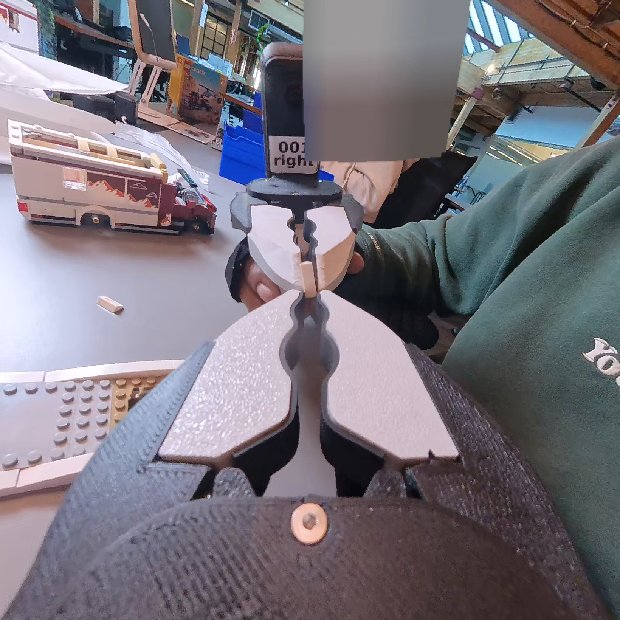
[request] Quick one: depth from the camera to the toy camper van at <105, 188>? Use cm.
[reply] 29.5 cm.
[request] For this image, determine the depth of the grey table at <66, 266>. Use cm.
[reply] 25.4 cm.
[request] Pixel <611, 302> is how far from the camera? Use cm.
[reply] 20.4 cm.
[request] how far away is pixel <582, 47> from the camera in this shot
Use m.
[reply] 3.953 m.
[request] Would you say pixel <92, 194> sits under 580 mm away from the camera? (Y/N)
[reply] Y.
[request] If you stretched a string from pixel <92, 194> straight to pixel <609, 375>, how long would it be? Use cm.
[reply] 43.4 cm.
